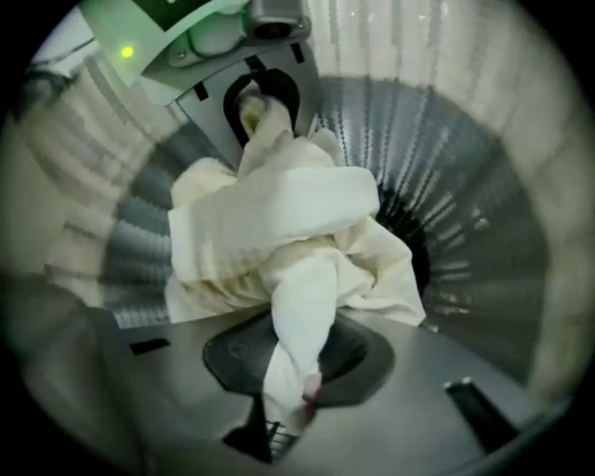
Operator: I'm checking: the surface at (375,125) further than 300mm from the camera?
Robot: Nope
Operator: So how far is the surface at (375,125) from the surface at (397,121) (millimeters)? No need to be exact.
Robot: 32mm
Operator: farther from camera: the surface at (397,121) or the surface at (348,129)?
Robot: The surface at (348,129)
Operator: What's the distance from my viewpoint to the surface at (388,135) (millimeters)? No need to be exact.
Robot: 140mm
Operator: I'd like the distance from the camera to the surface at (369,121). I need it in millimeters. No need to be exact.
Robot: 142mm
